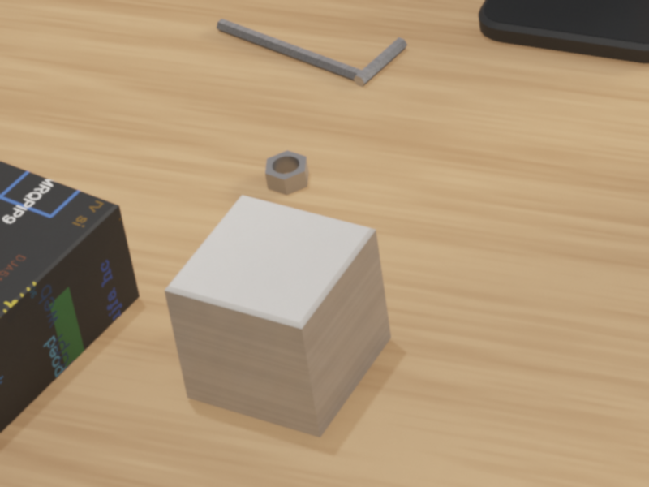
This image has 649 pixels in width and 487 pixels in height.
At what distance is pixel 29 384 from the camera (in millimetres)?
753

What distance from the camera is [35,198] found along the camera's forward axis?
77.0 centimetres

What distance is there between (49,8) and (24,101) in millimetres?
54

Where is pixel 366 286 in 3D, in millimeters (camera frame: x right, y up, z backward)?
(12, -12, -735)

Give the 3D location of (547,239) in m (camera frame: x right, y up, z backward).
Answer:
(0.069, 0.001, -0.786)

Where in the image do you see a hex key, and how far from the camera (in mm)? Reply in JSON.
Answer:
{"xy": [313, 57], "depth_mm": 865}

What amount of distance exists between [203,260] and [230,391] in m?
0.04

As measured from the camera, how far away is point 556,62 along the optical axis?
0.85 meters

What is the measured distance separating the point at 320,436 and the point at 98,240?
91 millimetres

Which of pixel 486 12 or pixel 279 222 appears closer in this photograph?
pixel 279 222

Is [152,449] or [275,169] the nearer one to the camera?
[152,449]

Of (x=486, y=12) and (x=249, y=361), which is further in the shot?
(x=486, y=12)

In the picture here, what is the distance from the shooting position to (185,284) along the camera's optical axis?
0.72 metres

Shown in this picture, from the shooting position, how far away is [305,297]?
71.2 centimetres

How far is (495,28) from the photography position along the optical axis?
86.0cm

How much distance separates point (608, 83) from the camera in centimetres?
84.1

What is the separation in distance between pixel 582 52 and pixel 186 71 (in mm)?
135

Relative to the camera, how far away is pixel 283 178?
81.3cm
